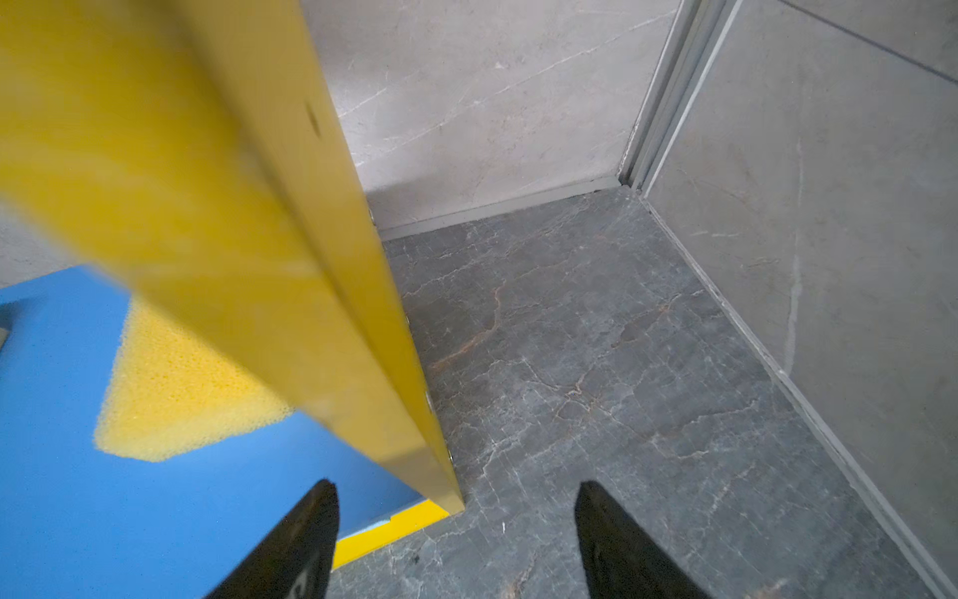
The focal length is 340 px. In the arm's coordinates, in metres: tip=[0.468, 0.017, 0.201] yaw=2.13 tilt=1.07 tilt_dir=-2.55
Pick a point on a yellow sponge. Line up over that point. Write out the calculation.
Yellow sponge: at (176, 383)
Spot straight below the gripper: (478, 528)
Error right in the image ≈ -0.119 m
Error up in the image ≈ 0.038 m
Image right, in the arm's axes = (cos(yaw), sin(yaw)) = (cos(2.13), sin(2.13)) = (-0.531, 0.848)
Image up, in the arm's axes = (-sin(yaw), cos(yaw)) = (-0.848, -0.531)
Move = error right * image right + error up * image up = -0.119 * (-0.531, 0.848) + 0.038 * (-0.848, -0.531) = (0.031, -0.121) m
Target = tip + move = (0.468, 0.017) + (0.031, -0.121) = (0.499, -0.104) m
Distance to move = sqrt(0.031^2 + (-0.121)^2) = 0.125 m
Lined up already (within 0.02 m)? 0.125 >= 0.02, so no
